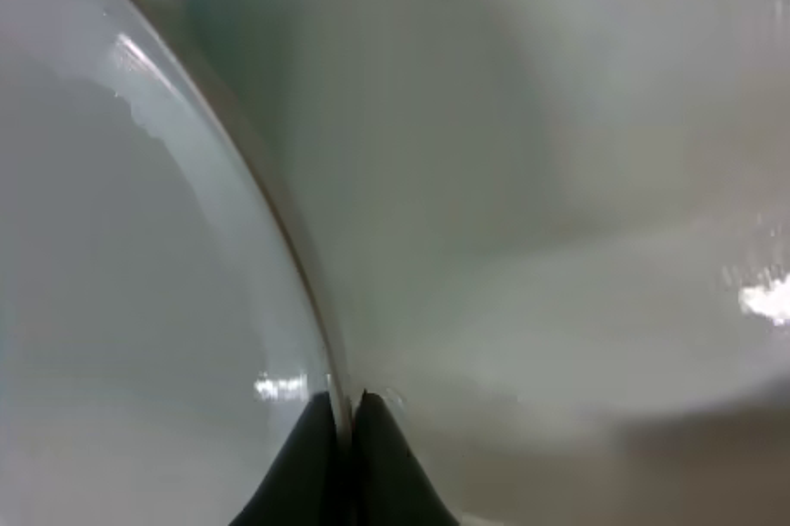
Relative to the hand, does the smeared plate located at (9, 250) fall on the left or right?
Left

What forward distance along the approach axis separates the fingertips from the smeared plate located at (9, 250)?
0.042m

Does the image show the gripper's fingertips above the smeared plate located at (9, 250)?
No

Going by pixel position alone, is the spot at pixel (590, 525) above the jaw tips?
No

